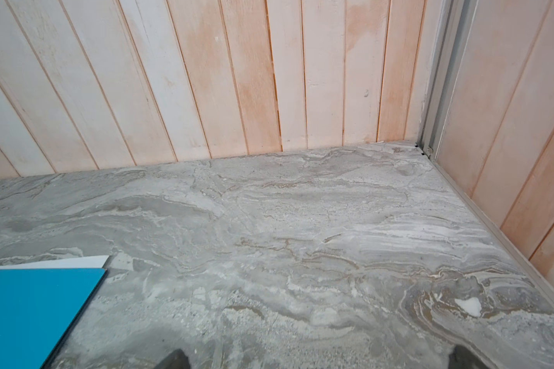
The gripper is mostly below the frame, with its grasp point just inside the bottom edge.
> How much space is there between your fingertips and the folder at <12, 329>?
My estimate: 0.305 m.
